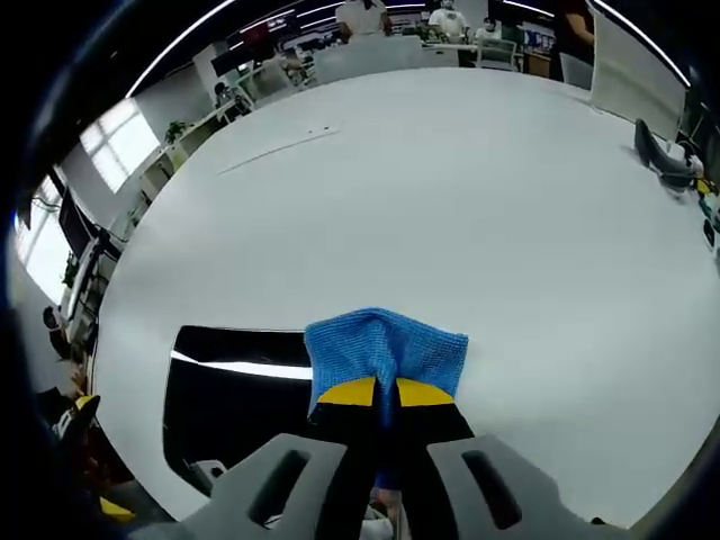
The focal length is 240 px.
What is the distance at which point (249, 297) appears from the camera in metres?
0.191

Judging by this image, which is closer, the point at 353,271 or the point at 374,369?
the point at 374,369

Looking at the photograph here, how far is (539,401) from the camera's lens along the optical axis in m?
0.104

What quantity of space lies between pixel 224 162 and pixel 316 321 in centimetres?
50.8

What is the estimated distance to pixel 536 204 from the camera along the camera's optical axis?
18.6cm

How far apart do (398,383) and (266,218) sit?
0.232 m

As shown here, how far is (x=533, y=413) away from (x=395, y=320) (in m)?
0.109

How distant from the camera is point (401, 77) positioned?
56.3 cm

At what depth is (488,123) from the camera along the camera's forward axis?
0.966 feet

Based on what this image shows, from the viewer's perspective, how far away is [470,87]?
42.5 cm

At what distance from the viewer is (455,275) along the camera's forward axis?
0.538 ft

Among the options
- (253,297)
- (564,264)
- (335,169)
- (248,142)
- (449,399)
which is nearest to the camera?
(449,399)

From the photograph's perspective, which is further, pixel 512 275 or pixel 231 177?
pixel 231 177

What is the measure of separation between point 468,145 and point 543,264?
19.4 centimetres

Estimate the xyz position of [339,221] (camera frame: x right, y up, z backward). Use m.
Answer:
(-0.032, 0.050, -0.219)

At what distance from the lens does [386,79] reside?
0.568m

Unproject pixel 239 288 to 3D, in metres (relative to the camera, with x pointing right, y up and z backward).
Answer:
(-0.128, -0.014, -0.201)
